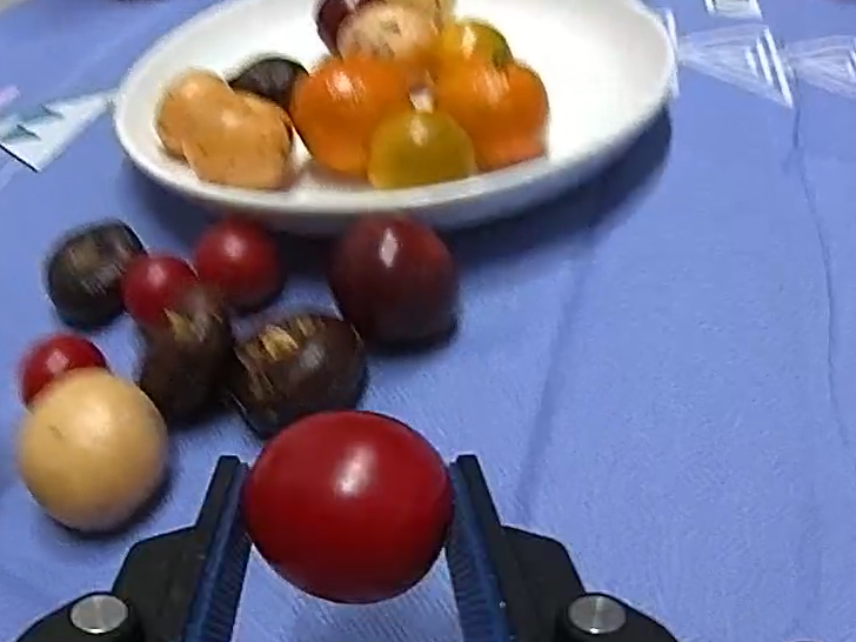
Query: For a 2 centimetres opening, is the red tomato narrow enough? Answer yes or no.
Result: no
